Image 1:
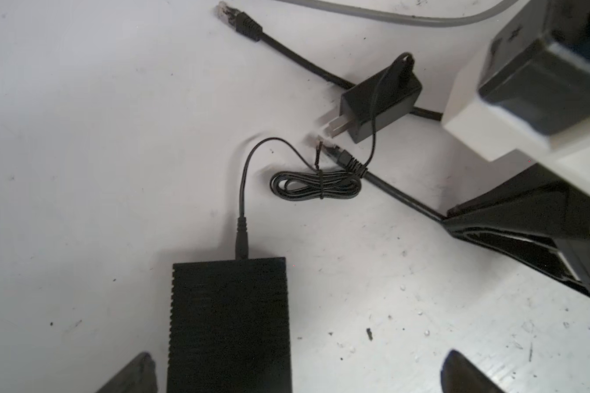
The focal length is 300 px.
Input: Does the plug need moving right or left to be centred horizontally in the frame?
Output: Left.
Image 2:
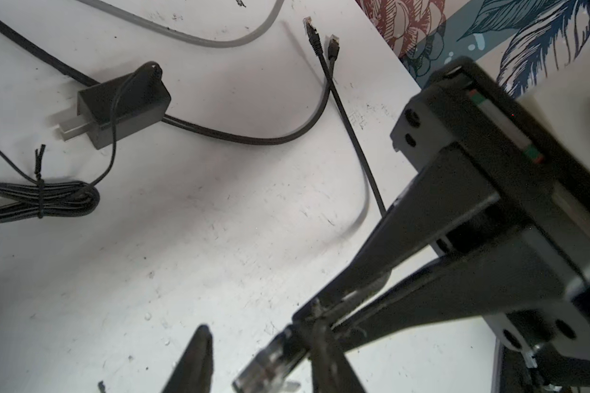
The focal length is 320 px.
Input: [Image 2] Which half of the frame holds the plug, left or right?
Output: Left.
